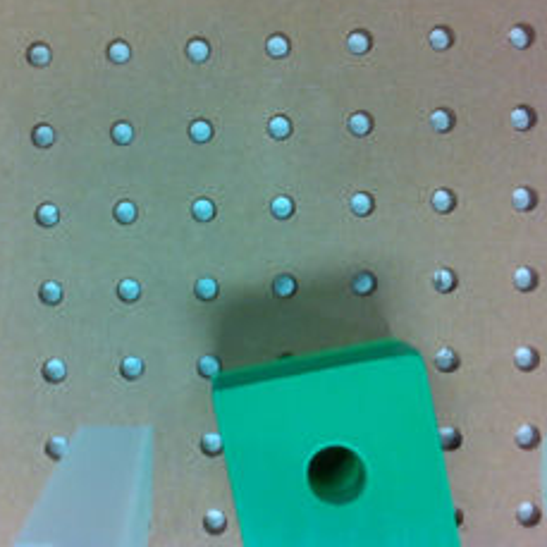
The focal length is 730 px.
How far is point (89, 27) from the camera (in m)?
0.227
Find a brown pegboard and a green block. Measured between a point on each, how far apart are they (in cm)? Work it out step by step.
Brown pegboard: at (481, 77), depth: about 22.5 cm
Green block: at (333, 452), depth: about 22.0 cm
Difference in the image plane: about 12.2 cm
Depth difference = 22.5 - 22.0 = 0.5 cm
Total distance = sqrt(difference in the image plane^2 + depth difference^2) = sqrt(12.2^2 + 0.5^2) = 12.2 cm
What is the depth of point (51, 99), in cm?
22.8
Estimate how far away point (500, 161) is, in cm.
22.6
